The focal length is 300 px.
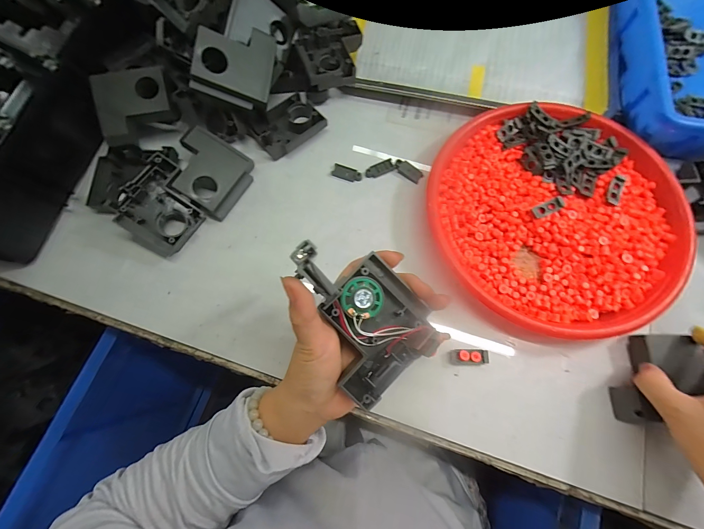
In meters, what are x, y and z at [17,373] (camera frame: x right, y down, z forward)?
(-0.729, 0.238, 0.660)

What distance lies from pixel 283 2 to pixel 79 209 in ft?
1.140

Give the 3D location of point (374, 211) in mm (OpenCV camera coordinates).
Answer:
(25, -60, 342)

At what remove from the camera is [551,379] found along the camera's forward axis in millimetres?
285

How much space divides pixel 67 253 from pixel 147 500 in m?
0.286

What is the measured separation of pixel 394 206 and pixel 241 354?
225mm

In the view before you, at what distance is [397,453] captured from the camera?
0.341 meters

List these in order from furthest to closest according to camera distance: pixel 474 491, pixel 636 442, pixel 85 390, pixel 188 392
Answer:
pixel 188 392
pixel 85 390
pixel 474 491
pixel 636 442

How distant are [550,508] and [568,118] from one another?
42.5 cm

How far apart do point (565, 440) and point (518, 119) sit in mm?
328

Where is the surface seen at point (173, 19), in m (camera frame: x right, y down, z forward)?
(-0.184, -0.252, 0.311)

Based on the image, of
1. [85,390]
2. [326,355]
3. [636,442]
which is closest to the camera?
[326,355]

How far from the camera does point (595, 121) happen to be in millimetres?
334

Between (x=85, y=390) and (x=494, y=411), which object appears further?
(x=85, y=390)

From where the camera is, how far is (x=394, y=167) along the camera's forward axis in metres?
0.352

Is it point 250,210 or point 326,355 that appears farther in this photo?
point 250,210

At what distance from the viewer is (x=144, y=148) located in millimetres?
367

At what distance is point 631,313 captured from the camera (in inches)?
11.10

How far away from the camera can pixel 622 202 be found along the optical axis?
0.317 metres

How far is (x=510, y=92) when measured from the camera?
0.383 meters

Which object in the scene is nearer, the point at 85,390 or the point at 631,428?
the point at 631,428

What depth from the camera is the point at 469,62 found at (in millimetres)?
394

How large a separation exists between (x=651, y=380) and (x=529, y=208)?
0.587 ft
